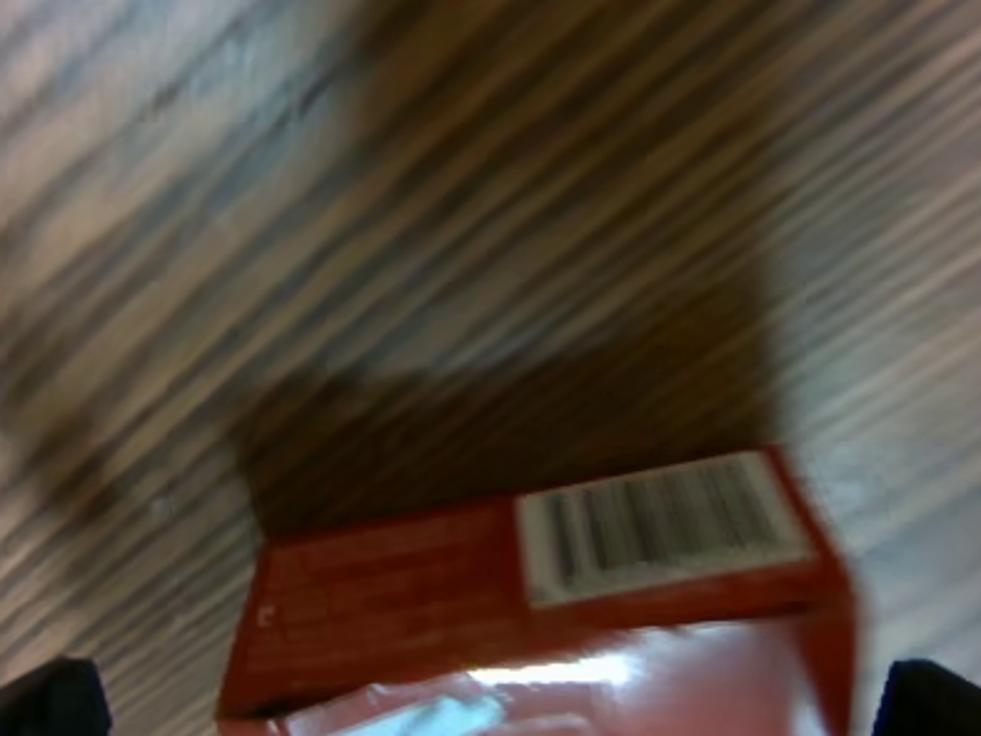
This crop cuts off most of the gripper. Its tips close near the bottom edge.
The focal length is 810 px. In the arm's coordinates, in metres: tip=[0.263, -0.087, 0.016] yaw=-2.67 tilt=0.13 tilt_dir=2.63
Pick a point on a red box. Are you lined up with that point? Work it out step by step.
Red box: at (540, 677)
Spot straight below the gripper: (477, 705)
Offset right in the picture ≈ 0.006 m
Offset up in the picture ≈ 0.010 m
Picture right, in the arm's axes = (cos(yaw), sin(yaw)) = (cos(-2.67), sin(-2.67)) = (-0.891, -0.454)
Picture up, in the arm's axes = (-sin(yaw), cos(yaw)) = (0.454, -0.891)
Move = offset right * picture right + offset up * picture up = 0.006 * (-0.891, -0.454) + 0.010 * (0.454, -0.891) = (-0.001, -0.012) m
Target = tip + move = (0.263, -0.087) + (-0.001, -0.012) = (0.262, -0.099) m
Length of the move = sqrt((-0.001)^2 + (-0.012)^2) = 0.012 m
Lined up (within 0.02 m)? 0.012 < 0.02, so yes
